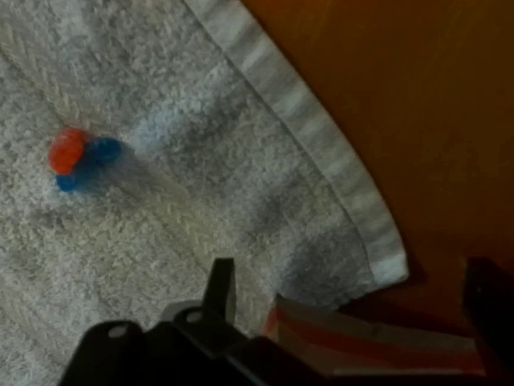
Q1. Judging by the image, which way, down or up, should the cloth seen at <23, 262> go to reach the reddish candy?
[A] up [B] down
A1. A

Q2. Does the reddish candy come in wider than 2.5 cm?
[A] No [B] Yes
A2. A

